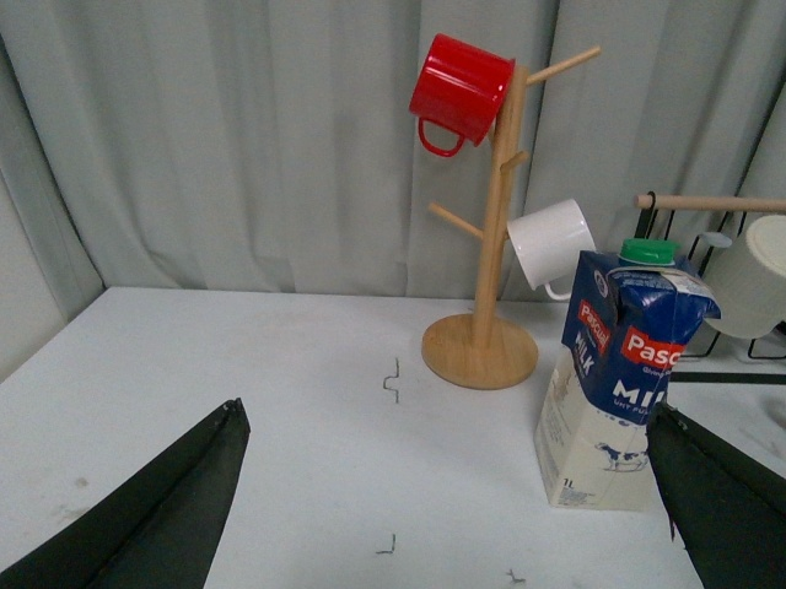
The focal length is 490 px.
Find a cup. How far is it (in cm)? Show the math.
Location: (462, 85)
Edge pixels: (416, 85), (495, 114)
Size in pixels = √((495 − 416)² + (114 − 85)²) = 84 px
Physical size ≈ 6.5 cm
Distance = focal length × physical size / size in pixels = 490 × 6.5 / 84 = 37.9 cm
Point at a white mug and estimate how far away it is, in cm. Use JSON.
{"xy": [746, 276], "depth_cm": 42.7}
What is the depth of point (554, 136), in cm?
49.3
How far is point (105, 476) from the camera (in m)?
0.395
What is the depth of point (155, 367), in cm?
51.5
